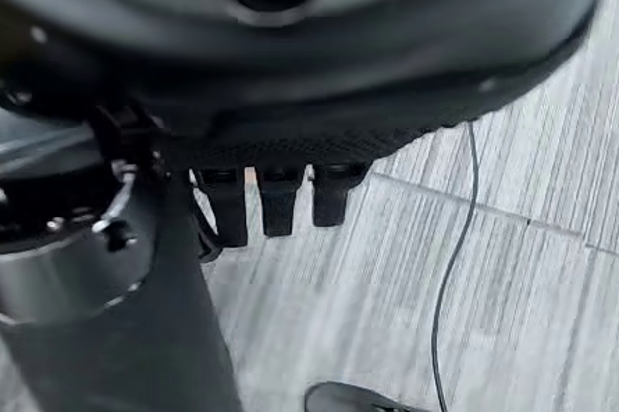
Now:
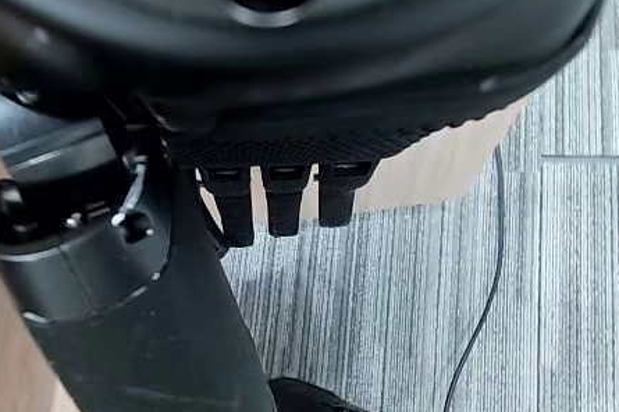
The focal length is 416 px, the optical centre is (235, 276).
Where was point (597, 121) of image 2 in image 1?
[425, 158]
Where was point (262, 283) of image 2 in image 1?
hidden
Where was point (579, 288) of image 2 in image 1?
[365, 294]
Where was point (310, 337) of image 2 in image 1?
hidden
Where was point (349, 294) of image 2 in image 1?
hidden
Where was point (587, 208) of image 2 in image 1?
[393, 228]
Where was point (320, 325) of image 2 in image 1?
hidden
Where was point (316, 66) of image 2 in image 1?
on the gripper
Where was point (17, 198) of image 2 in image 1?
on the gripper
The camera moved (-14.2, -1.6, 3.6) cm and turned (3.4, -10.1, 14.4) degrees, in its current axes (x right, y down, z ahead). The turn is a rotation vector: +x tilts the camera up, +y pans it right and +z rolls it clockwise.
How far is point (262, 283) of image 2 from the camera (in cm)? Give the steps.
Same point in image 1: hidden, so can't triangulate
Depth ~ 64.7 cm
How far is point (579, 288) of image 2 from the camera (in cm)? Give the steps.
Same point in image 1: (365, 294)
Lens distortion: small
With the camera's turn undone = (365, 294) rotated by (-3.4, 10.1, -14.4) degrees = (454, 276)
Shift in x = 454 - 579 = -125 px
Pixels from centre = 454 - 235 = 219 px
Depth = (focal length * move right - pixels from centre * move ahead) / shift = (416 * (-14.2) - 219 * 3.6) / (-125) = (-5907.2 - 788.4) / (-125) = -6695.6 / (-125) = 53.6 cm
